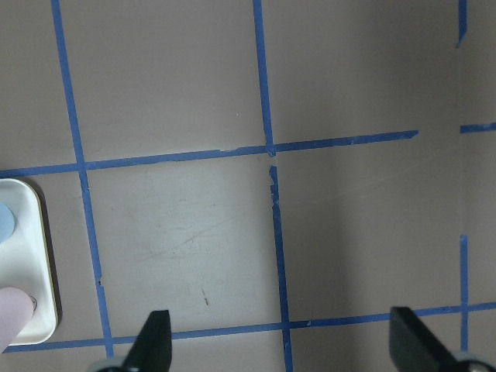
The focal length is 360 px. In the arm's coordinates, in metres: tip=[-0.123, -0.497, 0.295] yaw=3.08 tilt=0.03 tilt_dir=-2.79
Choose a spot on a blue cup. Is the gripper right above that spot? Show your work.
Blue cup: pixel (8, 222)
Where the gripper would land: (255, 208)
Error right in the picture ≈ -0.310 m
Error up in the picture ≈ -0.008 m
Picture right, in the arm's axes = (cos(yaw), sin(yaw)) = (cos(3.08), sin(3.08)) = (-0.998, 0.062)
Picture up, in the arm's axes = (-sin(yaw), cos(yaw)) = (-0.062, -0.998)
Move = error right × picture right + error up × picture up = -0.310 × (-0.998, 0.062) + (-0.008) × (-0.062, -0.998) = (0.310, -0.011) m
Target = tip + move = (-0.123, -0.497) + (0.310, -0.011) = (0.187, -0.508) m
Length of the move = √(0.310² + (-0.011)²) = 0.310 m
Lined up (within 0.02 m)? 0.310 ≥ 0.02, so no
